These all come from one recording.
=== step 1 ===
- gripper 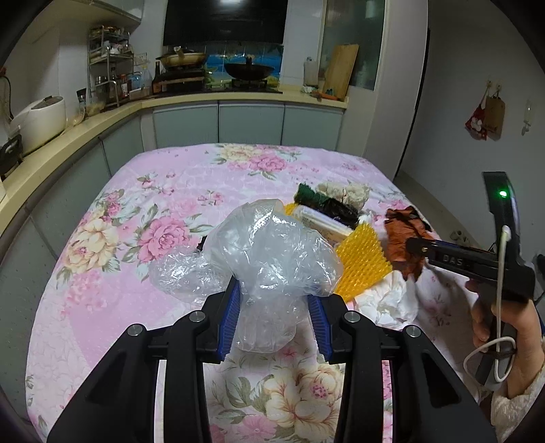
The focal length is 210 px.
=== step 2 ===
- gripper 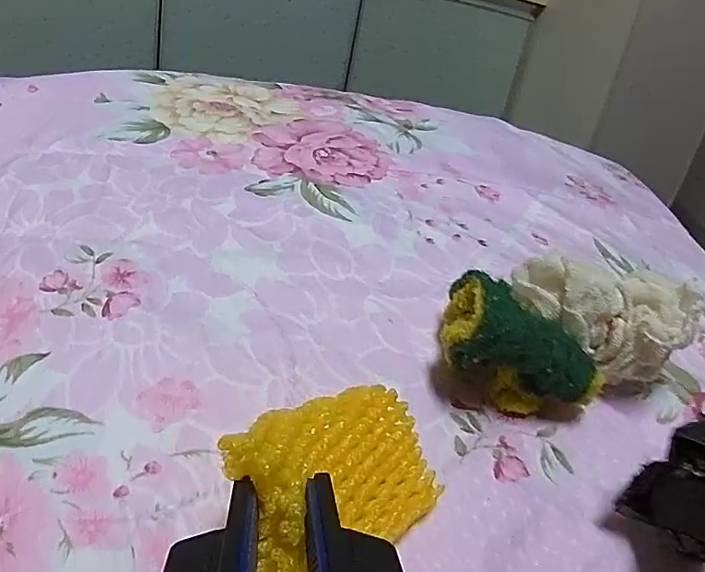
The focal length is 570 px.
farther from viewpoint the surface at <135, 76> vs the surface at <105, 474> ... surface at <135, 76>
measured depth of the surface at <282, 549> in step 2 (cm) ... 10.9
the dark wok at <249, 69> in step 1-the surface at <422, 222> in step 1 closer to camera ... surface at <422, 222> in step 1
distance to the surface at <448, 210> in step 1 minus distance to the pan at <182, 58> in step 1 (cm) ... 81.2
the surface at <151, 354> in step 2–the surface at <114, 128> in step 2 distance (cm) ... 17.7
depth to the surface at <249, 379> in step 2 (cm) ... 18.8
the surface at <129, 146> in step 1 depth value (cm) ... 77.1
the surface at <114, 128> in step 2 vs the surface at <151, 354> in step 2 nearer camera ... surface at <151, 354> in step 2
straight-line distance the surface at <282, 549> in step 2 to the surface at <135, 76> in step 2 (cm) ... 35.1
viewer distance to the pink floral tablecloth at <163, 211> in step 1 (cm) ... 28.6
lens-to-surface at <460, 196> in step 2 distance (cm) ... 32.3
